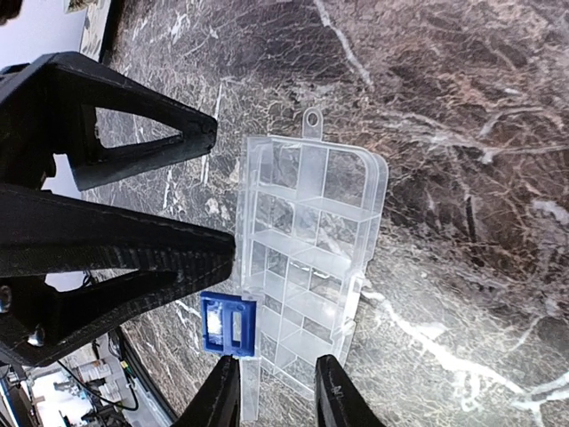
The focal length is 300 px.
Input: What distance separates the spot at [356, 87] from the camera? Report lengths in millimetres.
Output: approx. 122 millimetres
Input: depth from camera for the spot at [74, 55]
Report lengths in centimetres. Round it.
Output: approx. 10 centimetres
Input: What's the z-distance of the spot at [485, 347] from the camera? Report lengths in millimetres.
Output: approx. 94 millimetres
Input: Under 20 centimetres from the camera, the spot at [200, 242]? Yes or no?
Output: yes
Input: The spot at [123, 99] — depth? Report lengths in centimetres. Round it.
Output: approx. 11 centimetres
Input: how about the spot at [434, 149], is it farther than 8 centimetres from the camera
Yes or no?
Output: yes
